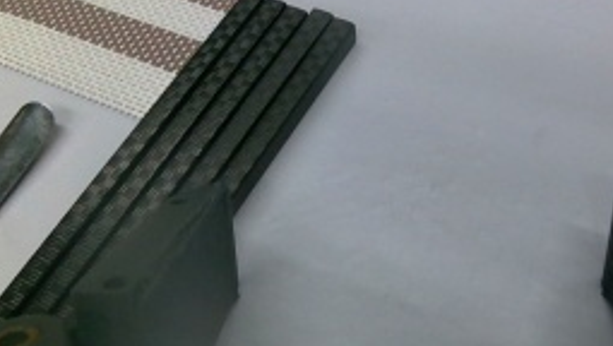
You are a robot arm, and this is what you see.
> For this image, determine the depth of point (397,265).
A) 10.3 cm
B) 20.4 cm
A
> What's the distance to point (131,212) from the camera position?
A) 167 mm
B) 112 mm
B
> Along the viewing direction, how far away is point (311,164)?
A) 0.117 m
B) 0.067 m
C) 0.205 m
A
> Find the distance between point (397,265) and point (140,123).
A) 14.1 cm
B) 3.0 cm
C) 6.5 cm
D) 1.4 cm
C
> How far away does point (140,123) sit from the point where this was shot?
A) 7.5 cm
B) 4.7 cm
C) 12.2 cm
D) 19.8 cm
C
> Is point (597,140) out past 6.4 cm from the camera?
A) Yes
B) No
A
